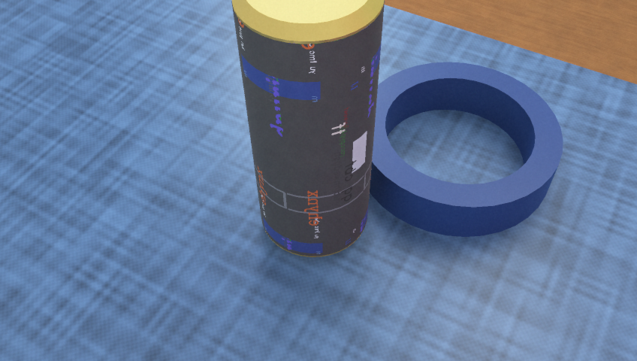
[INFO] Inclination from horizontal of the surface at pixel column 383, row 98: 0°
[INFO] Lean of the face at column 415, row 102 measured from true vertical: 0°
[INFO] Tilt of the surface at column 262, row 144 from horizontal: 90°
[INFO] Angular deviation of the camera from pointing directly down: 40°
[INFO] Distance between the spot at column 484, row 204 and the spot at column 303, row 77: 12.3 centimetres
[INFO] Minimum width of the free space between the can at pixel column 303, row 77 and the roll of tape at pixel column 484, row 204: 0.6 centimetres
